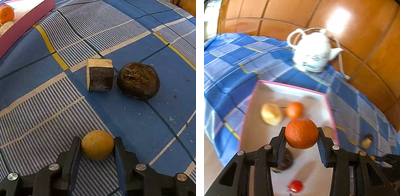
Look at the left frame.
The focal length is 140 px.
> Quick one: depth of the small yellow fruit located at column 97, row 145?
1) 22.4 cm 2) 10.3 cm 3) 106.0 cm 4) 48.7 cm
2) 10.3 cm
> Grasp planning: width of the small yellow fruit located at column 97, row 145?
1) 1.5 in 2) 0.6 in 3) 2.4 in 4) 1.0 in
4) 1.0 in
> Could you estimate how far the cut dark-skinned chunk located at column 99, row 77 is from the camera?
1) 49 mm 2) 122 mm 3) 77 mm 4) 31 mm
2) 122 mm
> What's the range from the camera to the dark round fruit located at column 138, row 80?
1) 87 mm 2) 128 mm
2) 128 mm
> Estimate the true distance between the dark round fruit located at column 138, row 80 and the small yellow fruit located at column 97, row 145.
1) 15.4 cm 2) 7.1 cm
2) 7.1 cm
